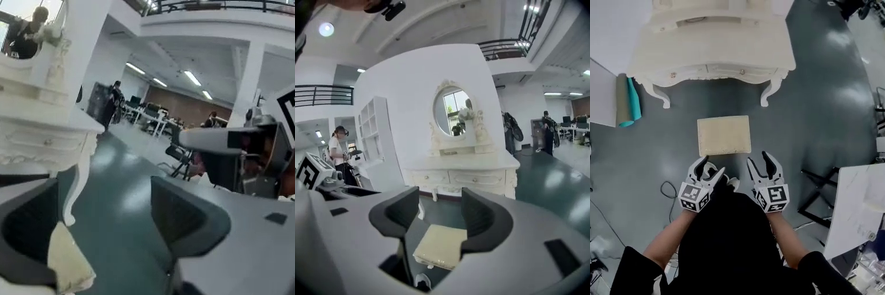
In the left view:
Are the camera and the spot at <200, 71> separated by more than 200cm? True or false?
true

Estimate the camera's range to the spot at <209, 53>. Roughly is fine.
2.94m

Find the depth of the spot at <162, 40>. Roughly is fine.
2.59m

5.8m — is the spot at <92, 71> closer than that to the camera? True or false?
true

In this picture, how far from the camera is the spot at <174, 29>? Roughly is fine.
2.18m

